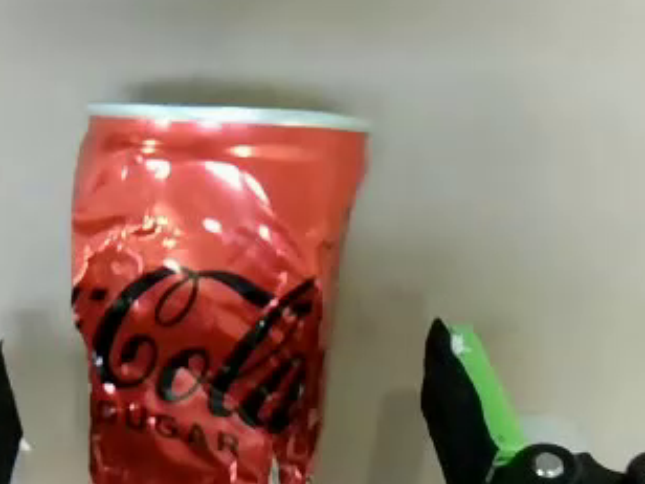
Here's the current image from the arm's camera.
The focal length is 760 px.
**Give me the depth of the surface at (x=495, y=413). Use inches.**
4.7 inches

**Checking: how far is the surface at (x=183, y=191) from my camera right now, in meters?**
0.116 meters

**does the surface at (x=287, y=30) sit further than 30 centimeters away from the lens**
no

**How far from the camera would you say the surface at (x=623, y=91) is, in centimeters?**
16.6 centimeters

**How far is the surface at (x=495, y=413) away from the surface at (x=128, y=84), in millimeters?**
99 millimeters

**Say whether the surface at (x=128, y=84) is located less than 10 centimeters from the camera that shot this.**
no

